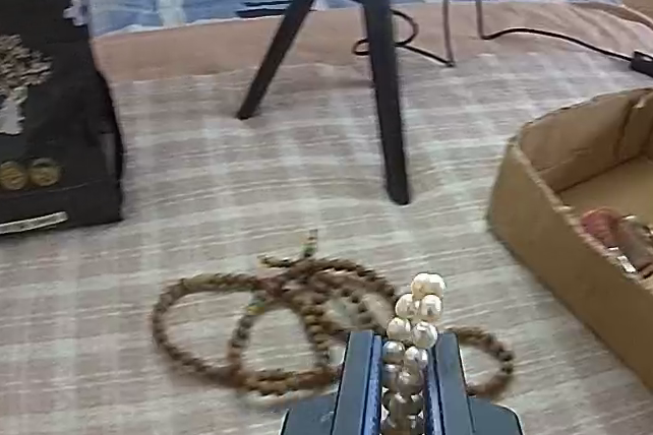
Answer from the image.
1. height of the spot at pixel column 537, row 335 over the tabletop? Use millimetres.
Around 0 mm.
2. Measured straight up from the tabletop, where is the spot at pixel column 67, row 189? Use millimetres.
Around 33 mm.
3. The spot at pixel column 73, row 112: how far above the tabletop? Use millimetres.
Around 76 mm.
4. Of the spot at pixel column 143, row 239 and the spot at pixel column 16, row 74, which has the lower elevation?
The spot at pixel column 143, row 239.
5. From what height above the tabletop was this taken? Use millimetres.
Around 246 mm.
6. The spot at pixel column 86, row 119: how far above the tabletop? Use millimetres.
Around 71 mm.
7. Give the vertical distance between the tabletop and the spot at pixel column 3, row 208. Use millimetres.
Around 26 mm.
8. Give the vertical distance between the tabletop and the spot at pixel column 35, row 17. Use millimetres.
Around 127 mm.
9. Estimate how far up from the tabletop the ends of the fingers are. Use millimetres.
Around 136 mm.
